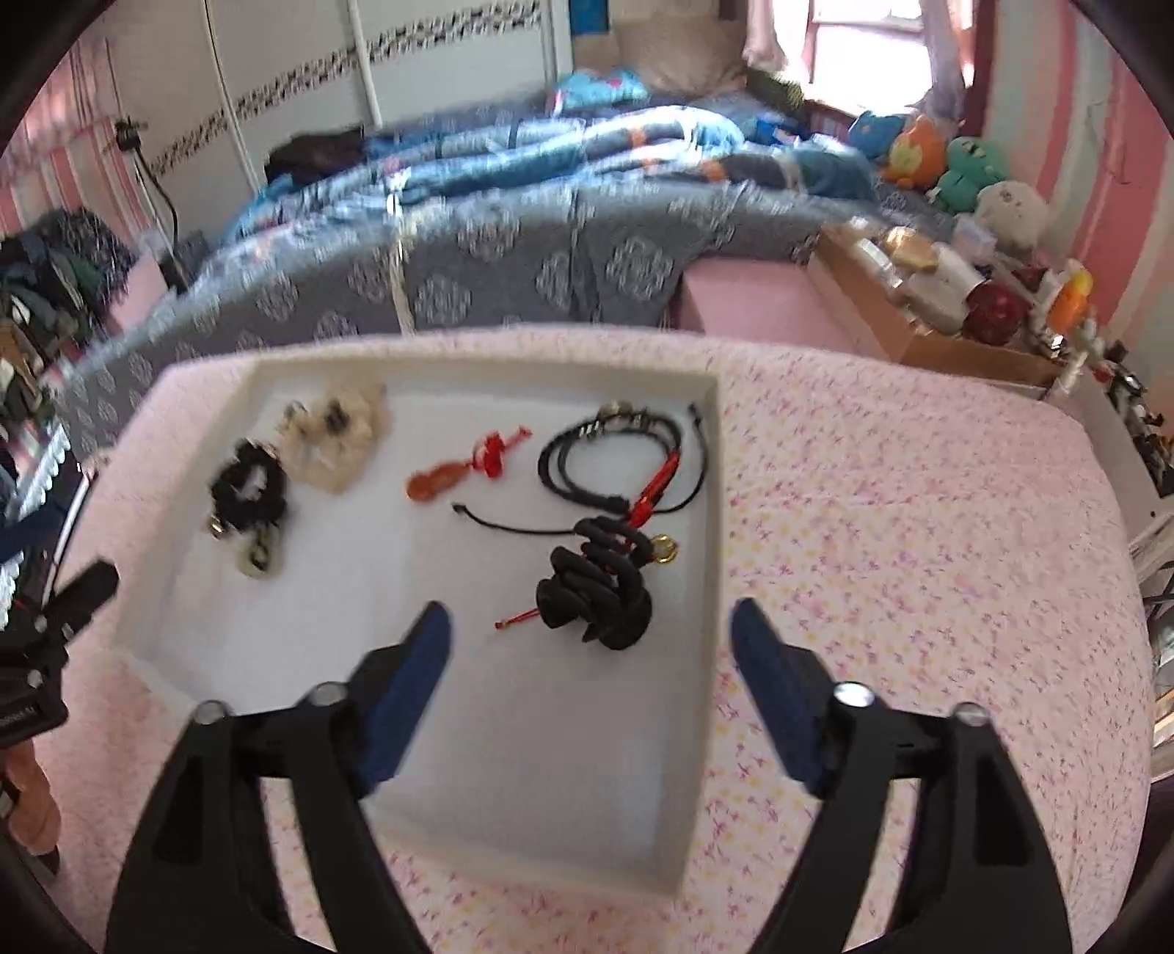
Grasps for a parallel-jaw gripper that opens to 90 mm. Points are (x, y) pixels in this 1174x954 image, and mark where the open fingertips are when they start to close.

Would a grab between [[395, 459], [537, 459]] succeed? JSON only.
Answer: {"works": true}

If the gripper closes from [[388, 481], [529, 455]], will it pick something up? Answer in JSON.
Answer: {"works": true}

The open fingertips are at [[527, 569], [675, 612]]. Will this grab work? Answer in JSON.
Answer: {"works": true}

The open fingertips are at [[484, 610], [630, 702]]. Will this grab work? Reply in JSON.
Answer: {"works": false, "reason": "slips"}

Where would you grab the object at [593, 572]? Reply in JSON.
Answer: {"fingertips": [[517, 601], [676, 589]]}

